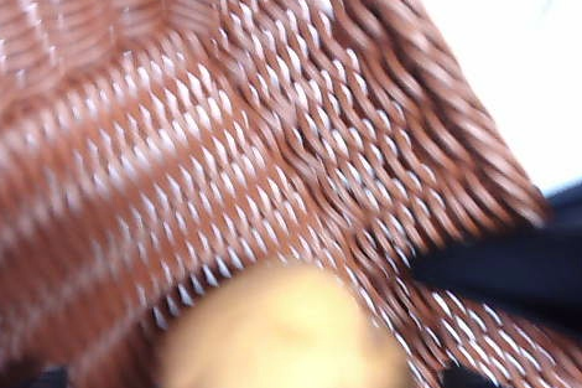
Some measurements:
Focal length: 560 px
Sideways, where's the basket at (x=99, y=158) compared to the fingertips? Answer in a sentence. For the fingers to line up with the basket at (x=99, y=158), the hand should shift 4.3 centimetres left.
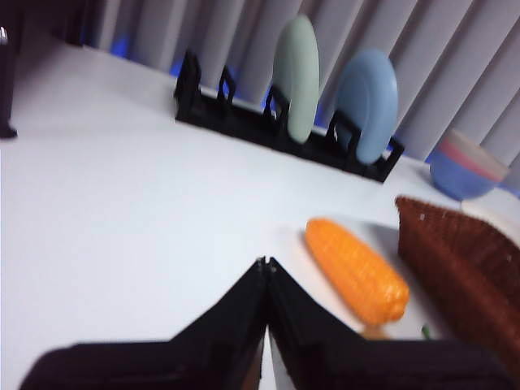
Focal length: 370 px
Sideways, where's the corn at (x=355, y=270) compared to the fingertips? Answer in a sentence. For the fingers to line up with the corn at (x=355, y=270), the hand should shift 8.2 centimetres right.
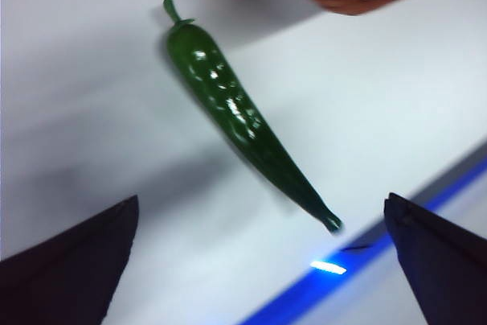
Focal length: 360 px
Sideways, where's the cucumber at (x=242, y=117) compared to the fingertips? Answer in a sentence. For the fingers to line up with the cucumber at (x=242, y=117), the hand should shift 1.3 centimetres left.
